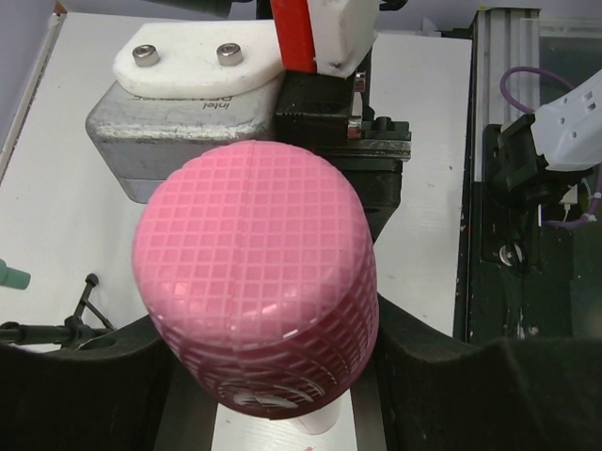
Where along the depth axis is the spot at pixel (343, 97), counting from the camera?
Looks like 7.7 centimetres.
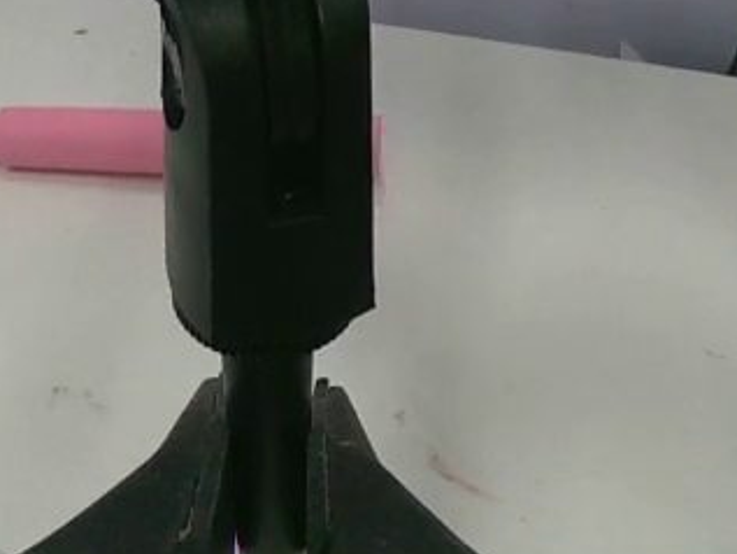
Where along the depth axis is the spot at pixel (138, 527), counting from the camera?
Looks like 8.7 centimetres.
